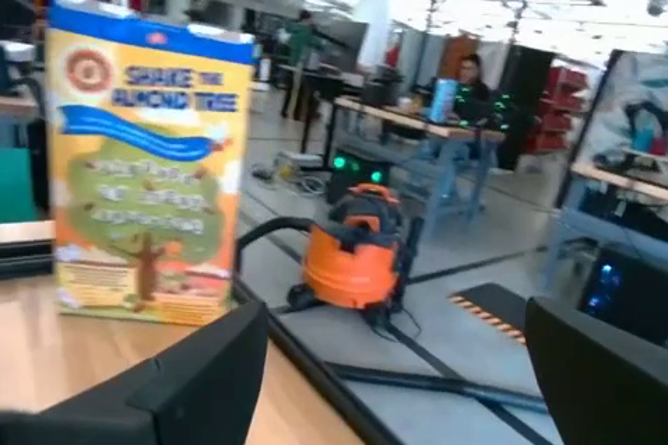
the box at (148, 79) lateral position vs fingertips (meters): 0.206 to the left
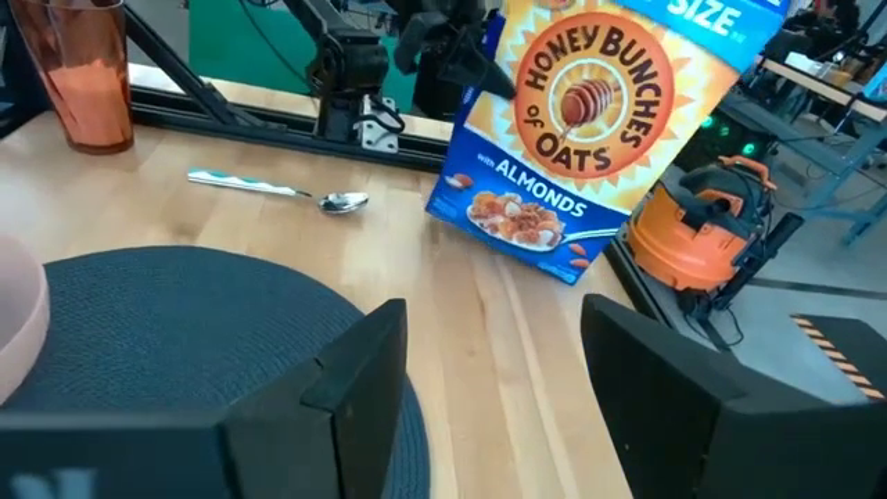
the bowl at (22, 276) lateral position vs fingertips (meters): 0.287 to the left
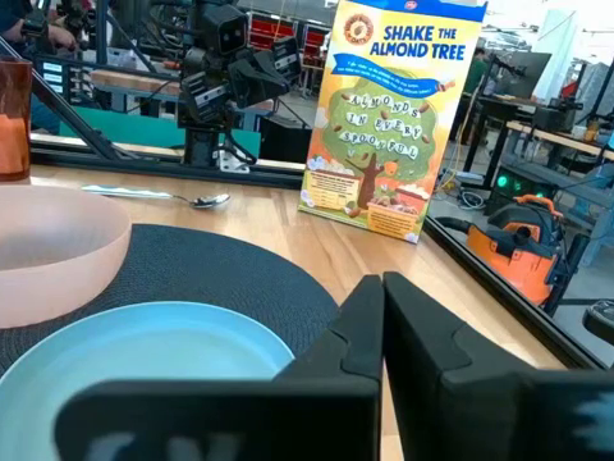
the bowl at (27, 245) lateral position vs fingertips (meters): 0.297 to the left
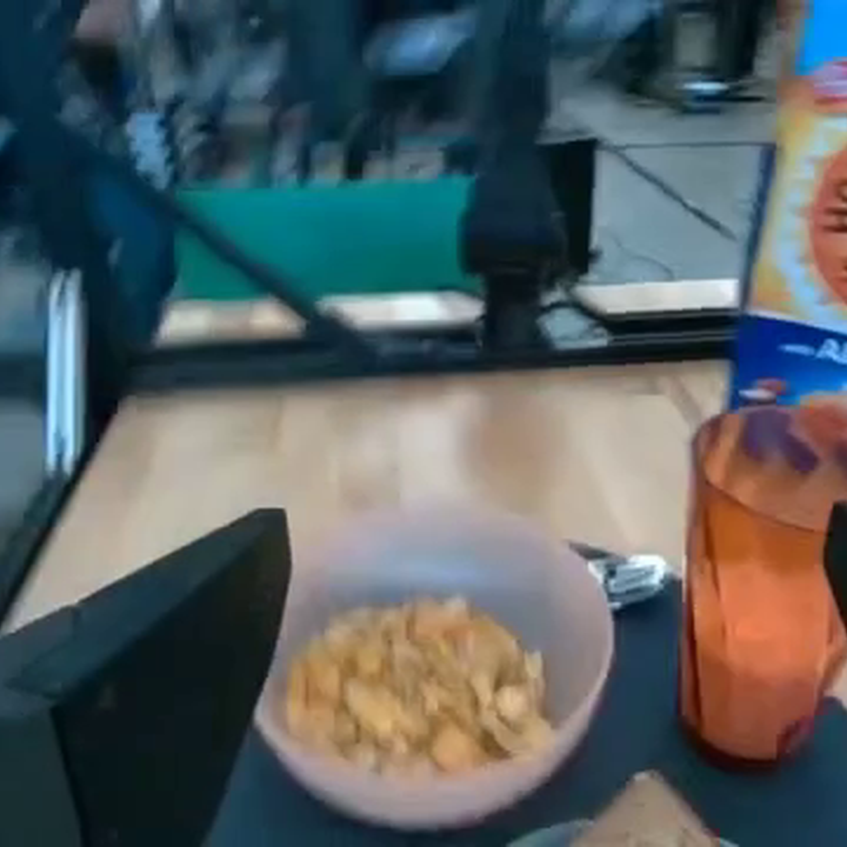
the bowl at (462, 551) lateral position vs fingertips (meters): 0.016 to the left
